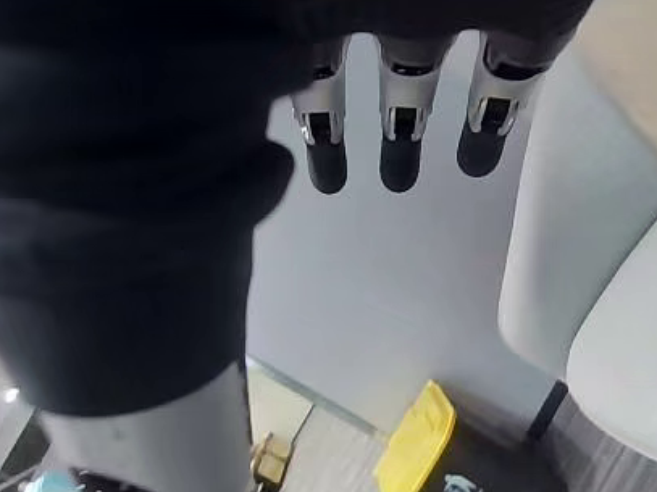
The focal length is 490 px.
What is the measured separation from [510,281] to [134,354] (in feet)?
3.06

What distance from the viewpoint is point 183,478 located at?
4.62 inches

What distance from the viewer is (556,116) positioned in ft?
2.97

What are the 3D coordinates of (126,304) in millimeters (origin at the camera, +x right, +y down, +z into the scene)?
(-26, 8, 64)

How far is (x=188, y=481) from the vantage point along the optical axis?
11.9 cm

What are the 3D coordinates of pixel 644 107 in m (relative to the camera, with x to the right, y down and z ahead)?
(0.505, -0.221, 0.781)

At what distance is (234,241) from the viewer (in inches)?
2.57

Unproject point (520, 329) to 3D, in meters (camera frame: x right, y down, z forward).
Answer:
(0.365, 0.159, 0.901)

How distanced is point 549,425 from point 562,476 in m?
0.18

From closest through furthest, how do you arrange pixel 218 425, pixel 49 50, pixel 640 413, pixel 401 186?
1. pixel 49 50
2. pixel 218 425
3. pixel 401 186
4. pixel 640 413

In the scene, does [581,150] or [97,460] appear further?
[581,150]

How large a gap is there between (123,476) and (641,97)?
0.90 m

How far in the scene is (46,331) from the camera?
0.204 ft

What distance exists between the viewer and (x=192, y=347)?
0.236ft

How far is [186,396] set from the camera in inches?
2.97

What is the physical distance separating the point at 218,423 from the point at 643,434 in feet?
2.39

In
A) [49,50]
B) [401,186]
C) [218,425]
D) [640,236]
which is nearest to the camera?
[49,50]

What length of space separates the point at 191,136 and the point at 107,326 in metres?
0.03

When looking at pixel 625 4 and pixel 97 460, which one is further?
pixel 625 4

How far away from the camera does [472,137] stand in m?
0.13

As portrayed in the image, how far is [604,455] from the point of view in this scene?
120.8 centimetres

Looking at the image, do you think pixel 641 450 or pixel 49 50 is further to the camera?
pixel 641 450

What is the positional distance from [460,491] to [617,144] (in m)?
0.85
